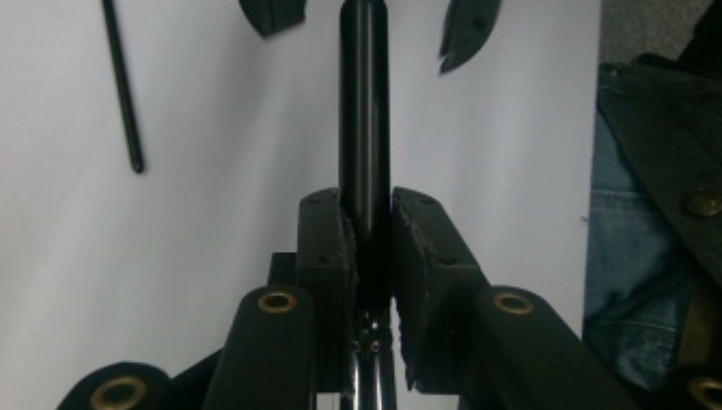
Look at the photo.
Okay, the glossy black round-ended rod located at (365,102) versus the point at (537,1): which one's closer to the camera? glossy black round-ended rod located at (365,102)
Okay, the point at (514,63) versus the point at (427,365): which one's closer to the camera? point at (427,365)
Okay, the point at (121,128) versus the point at (714,236): which one's closer to the camera? point at (121,128)
What's the z-distance of the thin black stick located at (119,59) from the camera, in cm? Just the number. 21.1
Quick one: depth of the point at (93,126), in cm? Just the number. 20.5
Range to the point at (460,100), in cm? Just the number. 20.6
